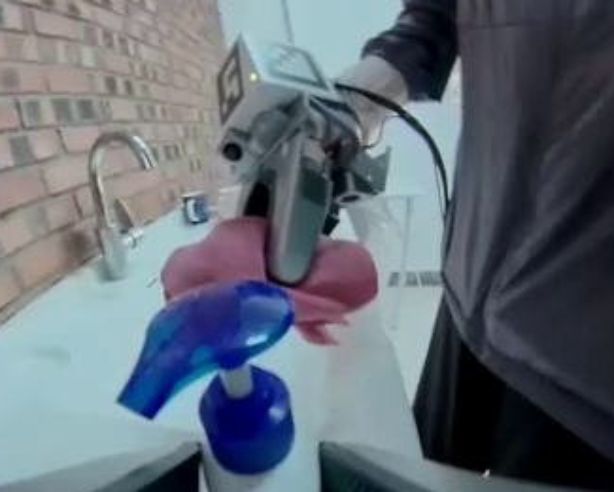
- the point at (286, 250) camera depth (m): 0.17
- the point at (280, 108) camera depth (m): 0.21
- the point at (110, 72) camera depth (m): 0.54
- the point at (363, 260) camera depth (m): 0.20
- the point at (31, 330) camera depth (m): 0.28
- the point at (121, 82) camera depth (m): 0.59
